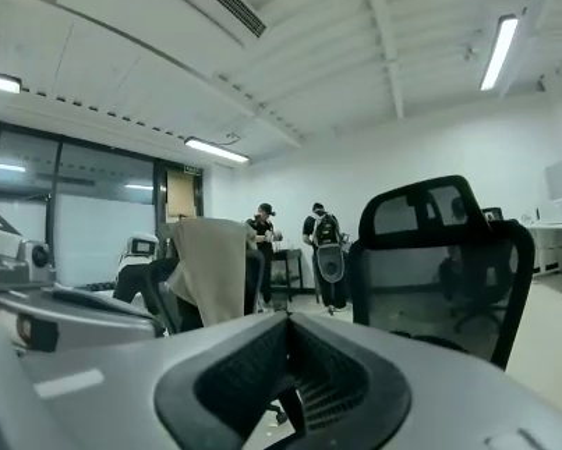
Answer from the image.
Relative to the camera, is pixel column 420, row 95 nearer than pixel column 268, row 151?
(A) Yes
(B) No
A
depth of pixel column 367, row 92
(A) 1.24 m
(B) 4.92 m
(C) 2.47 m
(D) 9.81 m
C
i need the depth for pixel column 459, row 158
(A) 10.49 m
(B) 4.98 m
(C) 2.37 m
C
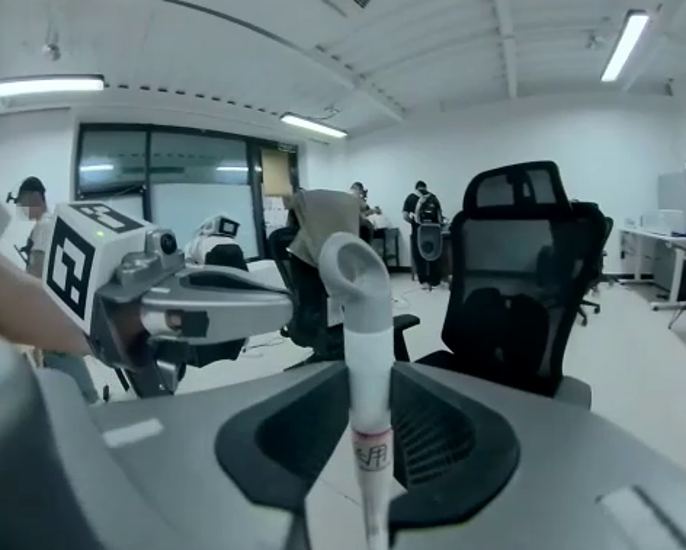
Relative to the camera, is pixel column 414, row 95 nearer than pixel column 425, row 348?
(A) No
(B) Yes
A
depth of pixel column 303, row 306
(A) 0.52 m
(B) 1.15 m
B
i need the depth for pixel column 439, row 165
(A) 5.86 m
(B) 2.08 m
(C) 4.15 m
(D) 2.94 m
D
